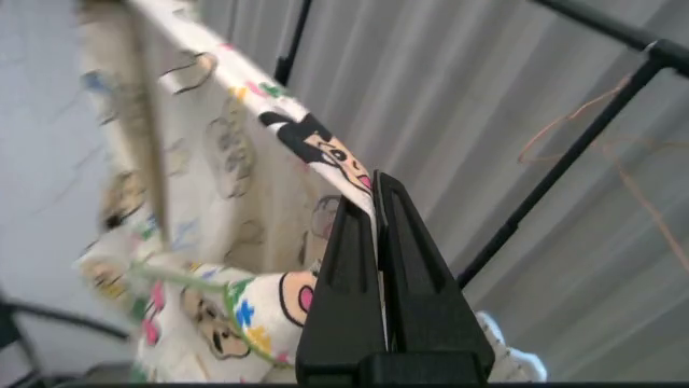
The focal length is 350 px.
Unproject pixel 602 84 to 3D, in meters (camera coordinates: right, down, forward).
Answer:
(0.798, -0.338, 1.044)

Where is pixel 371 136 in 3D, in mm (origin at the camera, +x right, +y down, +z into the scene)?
(141, -271, 1604)

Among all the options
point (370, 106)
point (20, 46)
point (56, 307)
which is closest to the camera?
point (56, 307)

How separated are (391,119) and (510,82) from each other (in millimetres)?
496

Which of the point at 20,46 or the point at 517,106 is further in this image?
the point at 20,46

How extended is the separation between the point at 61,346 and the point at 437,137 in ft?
4.585

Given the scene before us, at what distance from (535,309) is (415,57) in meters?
1.107

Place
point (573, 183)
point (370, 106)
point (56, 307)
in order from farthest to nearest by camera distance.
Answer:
1. point (370, 106)
2. point (573, 183)
3. point (56, 307)

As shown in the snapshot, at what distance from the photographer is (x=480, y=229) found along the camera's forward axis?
1.403 meters

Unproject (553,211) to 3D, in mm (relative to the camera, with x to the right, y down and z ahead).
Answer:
(748, 58, 1210)

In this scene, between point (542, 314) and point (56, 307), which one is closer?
point (56, 307)

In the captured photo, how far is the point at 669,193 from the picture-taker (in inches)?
40.25

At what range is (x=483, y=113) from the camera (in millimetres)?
1283

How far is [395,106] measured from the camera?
4.883 ft

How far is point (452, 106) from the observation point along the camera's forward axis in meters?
1.346

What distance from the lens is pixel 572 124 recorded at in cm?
112.2

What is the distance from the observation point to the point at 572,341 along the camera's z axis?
132.5 centimetres

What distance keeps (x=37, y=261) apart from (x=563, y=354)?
1889mm

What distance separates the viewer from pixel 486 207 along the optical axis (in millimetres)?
1363

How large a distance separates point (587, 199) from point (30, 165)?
6.662ft

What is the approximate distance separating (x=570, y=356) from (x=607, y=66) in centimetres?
107.1

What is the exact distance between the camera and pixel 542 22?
1.088 meters

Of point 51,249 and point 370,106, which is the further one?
point 370,106
